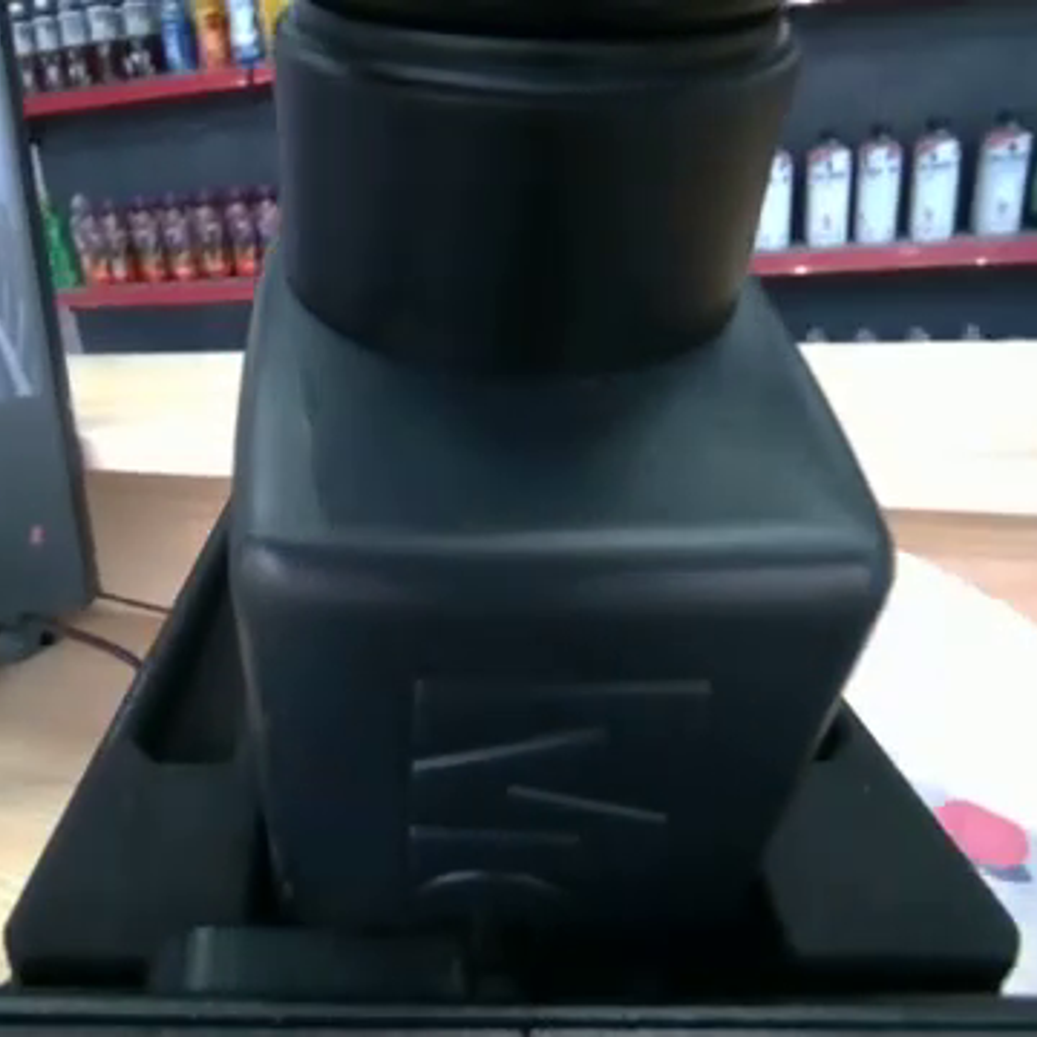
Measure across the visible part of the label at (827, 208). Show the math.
Physical size ≈ 15.4 cm
Edges: (826, 246), (830, 146)
Size in pixels = sqrt((830 - 826)^2 + (246 - 146)^2) = 100 px
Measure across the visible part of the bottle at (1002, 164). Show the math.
Physical size ≈ 19.1 cm
Edges: (994, 233), (1009, 113)
Size in pixels = sqrt((1009 - 994)^2 + (233 - 113)^2) = 121 px
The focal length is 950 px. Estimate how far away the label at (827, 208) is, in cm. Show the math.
Depth = focal length * physical size / size in pixels = 950 * 15.4 / 100 = 146.3 cm
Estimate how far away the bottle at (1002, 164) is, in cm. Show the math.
Depth = focal length * physical size / size in pixels = 950 * 19.1 / 121 = 150.0 cm
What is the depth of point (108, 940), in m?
0.066
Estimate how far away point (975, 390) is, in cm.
36.8
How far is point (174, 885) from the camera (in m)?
0.070
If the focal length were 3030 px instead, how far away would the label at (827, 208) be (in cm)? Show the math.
Depth = focal length * physical size / size in pixels = 3030 * 15.4 / 100 = 466.6 cm
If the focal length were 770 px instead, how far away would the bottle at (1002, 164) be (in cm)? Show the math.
Depth = focal length * physical size / size in pixels = 770 * 19.1 / 121 = 121.5 cm
